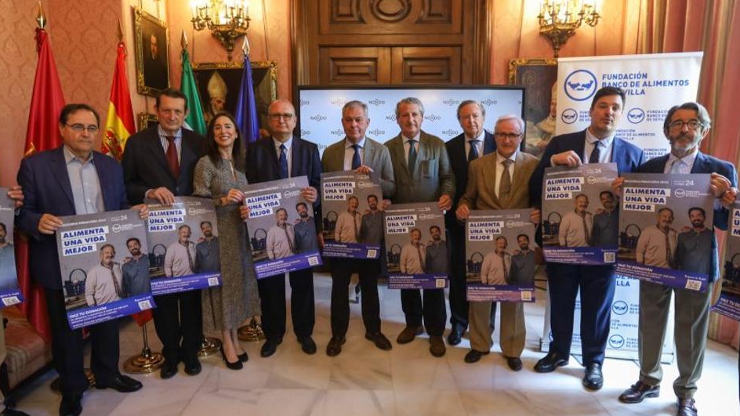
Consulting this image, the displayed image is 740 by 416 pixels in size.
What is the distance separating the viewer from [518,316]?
318cm

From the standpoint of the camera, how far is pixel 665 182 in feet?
7.99

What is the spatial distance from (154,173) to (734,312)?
128 inches

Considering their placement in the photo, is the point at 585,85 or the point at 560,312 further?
the point at 585,85

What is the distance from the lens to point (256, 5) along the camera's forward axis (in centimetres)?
524

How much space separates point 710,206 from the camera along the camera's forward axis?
2353 mm

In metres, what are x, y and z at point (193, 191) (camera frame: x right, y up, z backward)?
(-1.14, 0.11, -2.95)

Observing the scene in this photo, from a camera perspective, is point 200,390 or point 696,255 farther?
point 200,390

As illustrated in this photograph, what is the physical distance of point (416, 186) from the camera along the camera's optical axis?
10.9 ft

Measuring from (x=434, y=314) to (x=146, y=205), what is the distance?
2.14 metres

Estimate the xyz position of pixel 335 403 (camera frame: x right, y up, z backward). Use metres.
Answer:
(-0.21, -1.18, -2.74)

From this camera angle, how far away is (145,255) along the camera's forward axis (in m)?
2.68

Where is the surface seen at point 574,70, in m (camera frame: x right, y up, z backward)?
(1.61, 1.08, -3.65)

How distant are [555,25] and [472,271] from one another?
11.1ft

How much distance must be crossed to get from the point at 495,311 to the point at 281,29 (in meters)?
3.85

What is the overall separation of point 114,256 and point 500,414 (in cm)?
237

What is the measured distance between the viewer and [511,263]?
296 centimetres

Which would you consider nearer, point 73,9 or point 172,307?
point 172,307

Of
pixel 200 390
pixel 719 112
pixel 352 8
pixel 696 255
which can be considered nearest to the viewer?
pixel 696 255

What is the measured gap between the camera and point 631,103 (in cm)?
352

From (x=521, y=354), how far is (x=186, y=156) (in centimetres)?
273

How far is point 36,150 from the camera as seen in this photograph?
3.20 m

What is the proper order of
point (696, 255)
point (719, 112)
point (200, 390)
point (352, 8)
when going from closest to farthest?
point (696, 255)
point (200, 390)
point (719, 112)
point (352, 8)
